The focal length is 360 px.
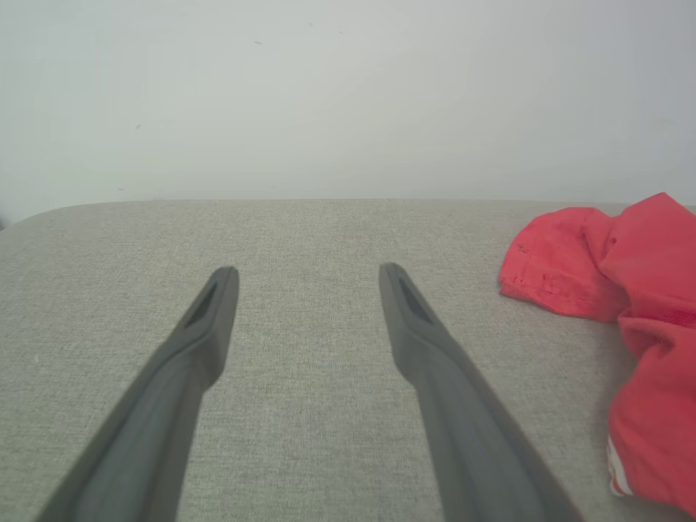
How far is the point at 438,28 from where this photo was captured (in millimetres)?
494

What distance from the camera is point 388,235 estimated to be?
355 millimetres

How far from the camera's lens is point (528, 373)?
224 mm

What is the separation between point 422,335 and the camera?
0.079 meters

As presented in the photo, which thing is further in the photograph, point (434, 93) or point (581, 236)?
point (434, 93)

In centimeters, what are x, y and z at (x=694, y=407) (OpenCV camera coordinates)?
(15.1, 6.4, 15.7)

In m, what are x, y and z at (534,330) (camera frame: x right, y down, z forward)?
(0.128, 0.048, 0.253)

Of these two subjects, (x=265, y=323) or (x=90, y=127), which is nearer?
(x=265, y=323)

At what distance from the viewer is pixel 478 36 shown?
502mm

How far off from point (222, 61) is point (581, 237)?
0.516m

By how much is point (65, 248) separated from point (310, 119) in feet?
1.259

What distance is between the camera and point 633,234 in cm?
28.3

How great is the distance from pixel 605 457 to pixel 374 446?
118mm

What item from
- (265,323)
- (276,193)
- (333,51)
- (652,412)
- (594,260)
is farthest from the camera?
(276,193)

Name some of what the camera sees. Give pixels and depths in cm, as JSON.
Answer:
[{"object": "red garment", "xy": [681, 318], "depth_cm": 19.4}]

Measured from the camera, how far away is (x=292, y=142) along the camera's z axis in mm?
576

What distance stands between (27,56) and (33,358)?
21.20 inches

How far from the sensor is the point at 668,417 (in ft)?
0.526
